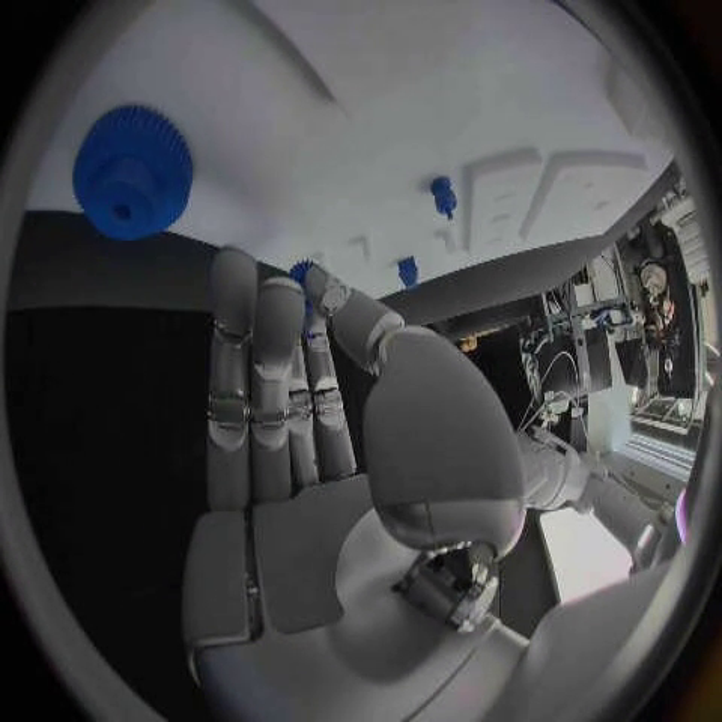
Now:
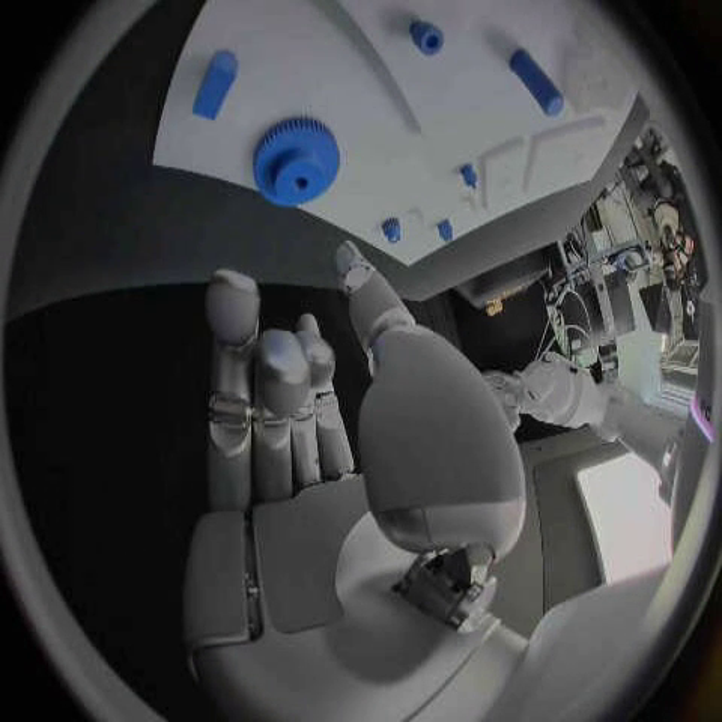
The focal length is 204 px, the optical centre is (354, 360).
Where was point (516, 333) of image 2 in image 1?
[488, 372]
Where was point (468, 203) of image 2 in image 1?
[442, 240]
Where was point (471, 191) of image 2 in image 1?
[447, 223]
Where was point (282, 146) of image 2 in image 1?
moved
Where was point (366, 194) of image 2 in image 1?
[271, 213]
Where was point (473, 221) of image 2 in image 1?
[446, 264]
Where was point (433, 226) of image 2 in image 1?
[390, 264]
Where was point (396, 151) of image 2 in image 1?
[301, 139]
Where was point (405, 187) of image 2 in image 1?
[335, 204]
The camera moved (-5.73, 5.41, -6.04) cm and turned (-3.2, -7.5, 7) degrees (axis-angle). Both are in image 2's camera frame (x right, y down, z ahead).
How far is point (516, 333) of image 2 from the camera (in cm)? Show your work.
Same point in image 1: (488, 372)
Lens distortion: too large to triangulate
Depth ~ 216.9 cm
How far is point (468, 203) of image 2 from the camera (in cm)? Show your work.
Same point in image 1: (442, 240)
Lens distortion: too large to triangulate
Depth ~ 21.0 cm
